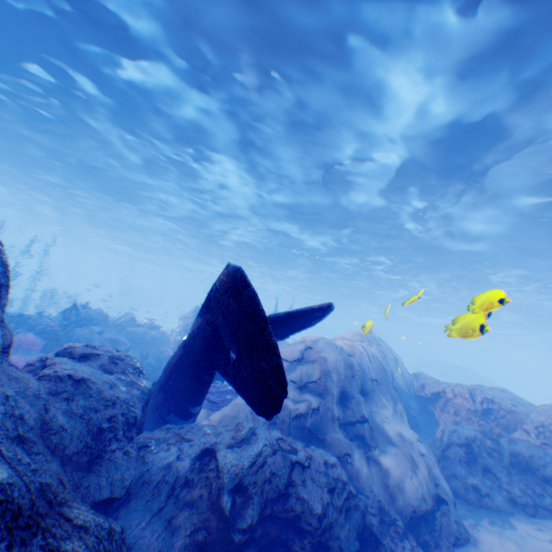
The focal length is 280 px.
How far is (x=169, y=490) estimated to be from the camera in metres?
4.59

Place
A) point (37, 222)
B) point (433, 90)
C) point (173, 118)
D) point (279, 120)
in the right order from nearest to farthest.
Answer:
point (433, 90), point (279, 120), point (173, 118), point (37, 222)

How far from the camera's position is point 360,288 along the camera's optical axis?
35.7 m

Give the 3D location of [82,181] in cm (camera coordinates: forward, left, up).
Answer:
(2239, 1571, 766)

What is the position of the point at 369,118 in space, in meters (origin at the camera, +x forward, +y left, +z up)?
(10.90, -3.70, 6.22)

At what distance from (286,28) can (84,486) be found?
11.7 metres

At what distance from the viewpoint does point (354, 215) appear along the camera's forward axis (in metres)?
18.3

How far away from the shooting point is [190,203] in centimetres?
2209

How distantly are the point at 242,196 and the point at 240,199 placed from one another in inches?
24.5

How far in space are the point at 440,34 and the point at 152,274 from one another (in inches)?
2542

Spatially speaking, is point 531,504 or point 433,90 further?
point 433,90

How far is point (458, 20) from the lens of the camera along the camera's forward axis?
7.38m

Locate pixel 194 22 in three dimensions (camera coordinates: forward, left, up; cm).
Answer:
(887, 262, 813)

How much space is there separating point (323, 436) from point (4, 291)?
24.2 feet

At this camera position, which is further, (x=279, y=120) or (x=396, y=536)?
(x=279, y=120)

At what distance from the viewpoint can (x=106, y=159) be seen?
18297 millimetres

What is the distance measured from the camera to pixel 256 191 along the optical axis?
709 inches

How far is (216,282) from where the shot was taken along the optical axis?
375 centimetres

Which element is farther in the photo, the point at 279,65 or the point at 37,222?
the point at 37,222

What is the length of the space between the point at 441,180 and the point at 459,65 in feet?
19.2

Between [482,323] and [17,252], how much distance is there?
10437 centimetres

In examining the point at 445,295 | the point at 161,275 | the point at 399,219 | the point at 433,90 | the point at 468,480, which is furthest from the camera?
the point at 161,275

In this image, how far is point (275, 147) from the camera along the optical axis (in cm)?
1362
